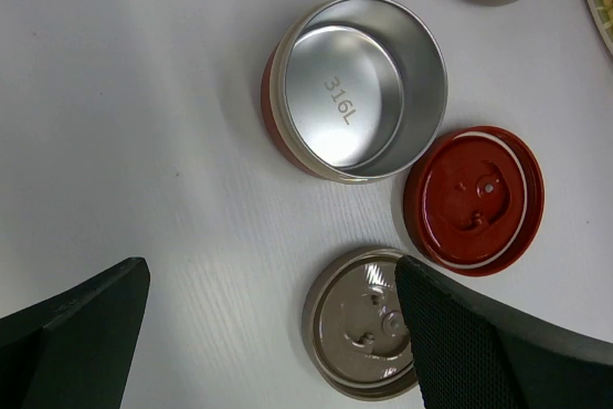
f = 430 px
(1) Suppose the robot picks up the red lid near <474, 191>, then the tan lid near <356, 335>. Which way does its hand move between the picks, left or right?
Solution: left
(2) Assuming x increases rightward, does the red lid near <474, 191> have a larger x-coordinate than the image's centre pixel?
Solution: yes
